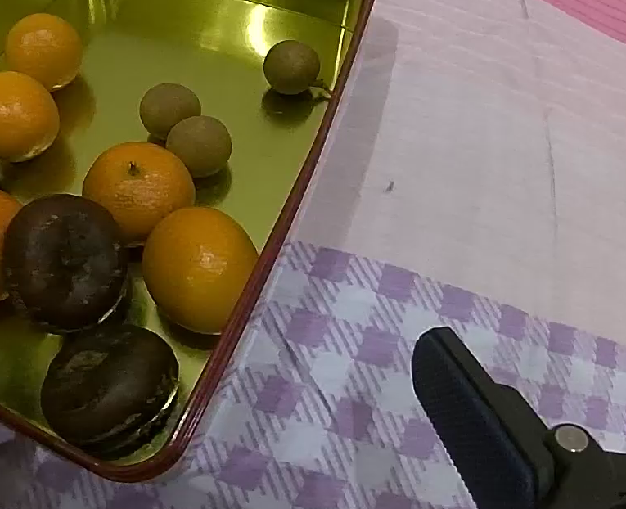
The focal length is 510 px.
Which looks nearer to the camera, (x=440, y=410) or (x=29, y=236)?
(x=440, y=410)

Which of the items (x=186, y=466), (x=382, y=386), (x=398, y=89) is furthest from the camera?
(x=398, y=89)

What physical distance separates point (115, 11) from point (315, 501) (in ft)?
0.820

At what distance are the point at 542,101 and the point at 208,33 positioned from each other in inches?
7.34

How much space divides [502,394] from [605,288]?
6.11 inches

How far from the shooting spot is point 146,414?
12.4cm

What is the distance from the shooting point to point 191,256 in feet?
0.472

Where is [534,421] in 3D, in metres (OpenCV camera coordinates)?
(0.039, 0.029, 0.078)

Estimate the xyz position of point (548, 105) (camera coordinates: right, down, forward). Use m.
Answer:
(0.135, -0.076, 0.252)

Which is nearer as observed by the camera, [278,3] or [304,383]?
[304,383]

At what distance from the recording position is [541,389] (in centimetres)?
17.7

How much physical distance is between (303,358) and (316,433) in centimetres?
2.6

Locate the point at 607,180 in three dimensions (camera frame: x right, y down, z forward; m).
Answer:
(0.159, -0.032, 0.234)

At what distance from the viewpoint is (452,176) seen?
0.709ft

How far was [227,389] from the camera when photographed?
0.526ft

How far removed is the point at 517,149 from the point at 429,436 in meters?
0.143

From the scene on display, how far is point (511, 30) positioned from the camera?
0.921ft

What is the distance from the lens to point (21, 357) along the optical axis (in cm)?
15.0

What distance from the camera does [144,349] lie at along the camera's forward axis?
132mm

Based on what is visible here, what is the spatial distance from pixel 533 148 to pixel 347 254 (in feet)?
0.395

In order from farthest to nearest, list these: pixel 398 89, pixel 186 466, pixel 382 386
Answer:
pixel 398 89, pixel 382 386, pixel 186 466

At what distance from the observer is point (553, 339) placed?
0.615 feet

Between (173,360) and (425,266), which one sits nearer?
(173,360)
